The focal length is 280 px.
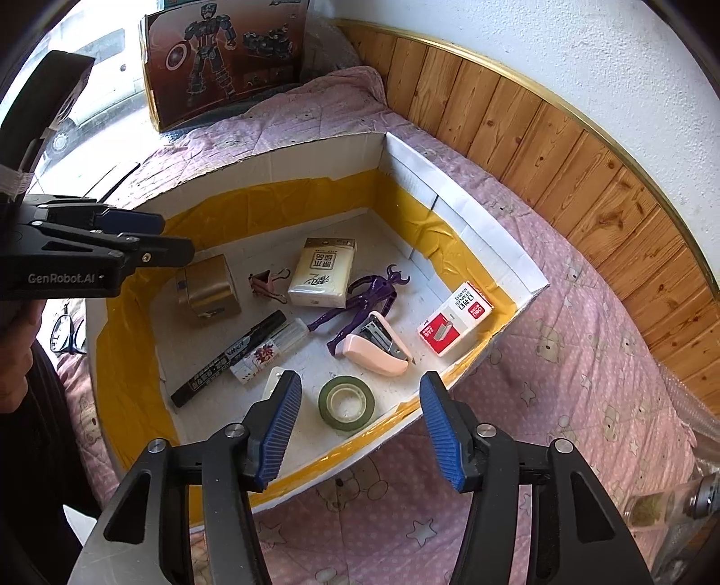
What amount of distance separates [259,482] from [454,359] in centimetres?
23.7

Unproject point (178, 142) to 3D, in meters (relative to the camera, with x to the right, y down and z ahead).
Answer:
(-0.373, -0.334, 0.404)

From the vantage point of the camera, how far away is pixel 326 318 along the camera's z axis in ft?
0.832

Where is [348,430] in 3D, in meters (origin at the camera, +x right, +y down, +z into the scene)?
(-0.010, 0.103, 0.212)

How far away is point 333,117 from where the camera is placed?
0.498m

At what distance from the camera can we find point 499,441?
69 millimetres

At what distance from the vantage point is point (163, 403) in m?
0.182

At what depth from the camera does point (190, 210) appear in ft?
0.631

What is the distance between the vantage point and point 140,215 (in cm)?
14.7

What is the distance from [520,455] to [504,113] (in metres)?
0.565

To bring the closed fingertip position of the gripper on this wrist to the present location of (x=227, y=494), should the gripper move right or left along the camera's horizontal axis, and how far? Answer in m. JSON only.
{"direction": "left", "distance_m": 0.033}

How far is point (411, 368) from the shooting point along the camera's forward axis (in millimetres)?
255

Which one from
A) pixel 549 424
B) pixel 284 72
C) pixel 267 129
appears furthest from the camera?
pixel 284 72

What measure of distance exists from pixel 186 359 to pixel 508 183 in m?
0.607

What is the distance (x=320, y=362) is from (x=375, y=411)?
0.066 meters

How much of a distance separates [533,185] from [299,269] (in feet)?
1.551

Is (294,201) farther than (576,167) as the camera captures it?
No

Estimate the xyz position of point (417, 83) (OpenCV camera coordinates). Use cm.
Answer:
(13.1, -50.2, 46.7)

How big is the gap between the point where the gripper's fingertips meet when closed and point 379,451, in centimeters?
12.5

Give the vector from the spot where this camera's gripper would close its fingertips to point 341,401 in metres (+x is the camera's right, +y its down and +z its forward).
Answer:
(-0.017, 0.047, 0.101)

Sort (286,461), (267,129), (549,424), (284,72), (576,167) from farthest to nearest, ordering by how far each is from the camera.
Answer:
(284,72)
(267,129)
(576,167)
(549,424)
(286,461)

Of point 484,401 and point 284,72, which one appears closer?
point 484,401

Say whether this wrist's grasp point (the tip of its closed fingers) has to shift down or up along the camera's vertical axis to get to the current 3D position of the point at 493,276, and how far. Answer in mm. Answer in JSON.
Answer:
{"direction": "up", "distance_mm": 62}

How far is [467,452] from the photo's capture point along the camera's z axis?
0.226 feet

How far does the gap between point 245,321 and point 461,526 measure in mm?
287

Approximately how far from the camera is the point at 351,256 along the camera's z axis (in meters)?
0.269
